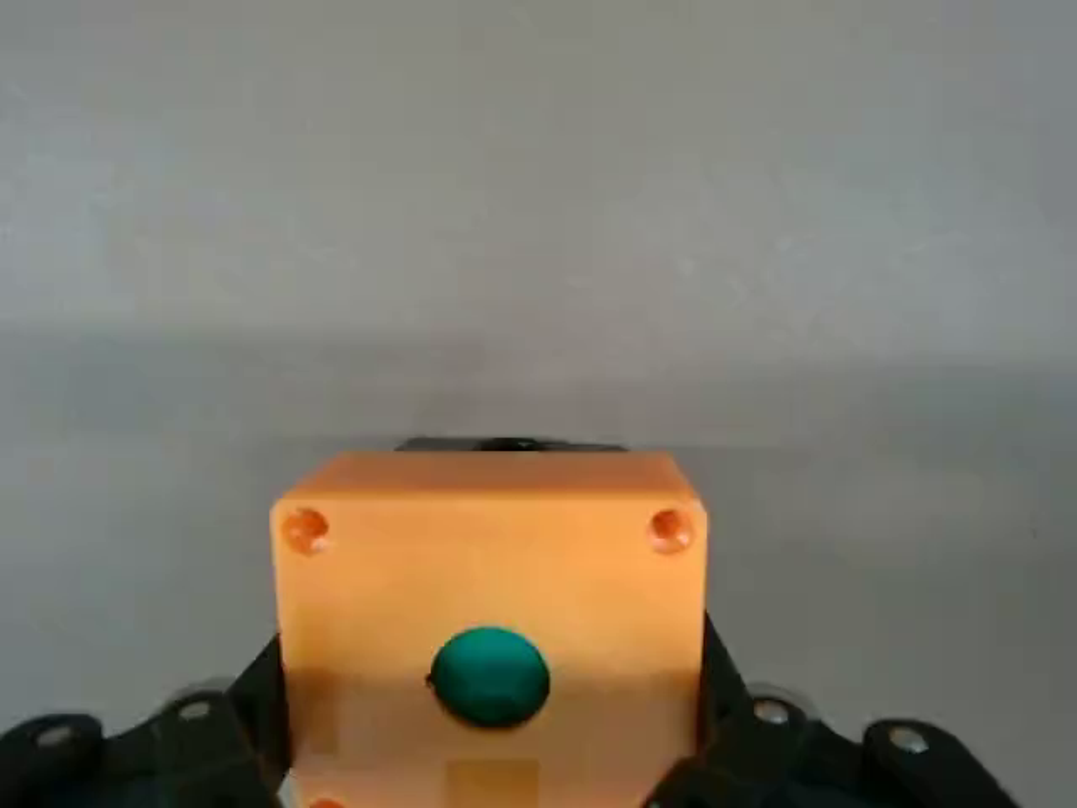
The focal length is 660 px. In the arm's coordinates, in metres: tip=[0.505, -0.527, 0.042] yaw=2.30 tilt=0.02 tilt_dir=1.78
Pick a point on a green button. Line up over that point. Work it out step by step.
Green button: pixel (488, 677)
Going straight down, the gripper lands at: (506, 625)
Gap right in the image ≈ -0.001 m
Gap up in the image ≈ 0.008 m (measured in the arm's xy plane; from this camera angle, the point appears below the landing spot)
Image right, in the arm's axes = (cos(yaw), sin(yaw)) = (cos(2.30), sin(2.30)) = (-0.666, 0.746)
Image up, in the arm's axes = (-sin(yaw), cos(yaw)) = (-0.746, -0.666)
Move = gap right × image right + gap up × image up = -0.001 × (-0.666, 0.746) + 0.008 × (-0.746, -0.666) = (-0.005, -0.006) m
New position = tip + move = (0.505, -0.527) + (-0.005, -0.006) = (0.500, -0.533) m
Distance to move = √((-0.005)² + (-0.006)²) = 0.008 m
Lined up before moving (within 0.02 m)? 0.008 < 0.02, so yes
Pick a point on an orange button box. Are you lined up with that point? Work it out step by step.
Orange button box: pixel (488, 613)
Going straight down, the gripper lands at: (506, 625)
Gap right in the image ≈ 0.000 m
Gap up in the image ≈ 0.021 m
Image right, in the arm's axes = (cos(yaw), sin(yaw)) = (cos(2.30), sin(2.30)) = (-0.666, 0.746)
Image up, in the arm's axes = (-sin(yaw), cos(yaw)) = (-0.746, -0.666)
Move = gap right × image right + gap up × image up = 0.000 × (-0.666, 0.746) + 0.021 × (-0.746, -0.666) = (-0.016, -0.014) m
New position = tip + move = (0.505, -0.527) + (-0.016, -0.014) = (0.489, -0.541) m
Distance to move = √((-0.016)² + (-0.014)²) = 0.021 m
Lined up (within 0.02 m)? 0.021 ≥ 0.02, so no
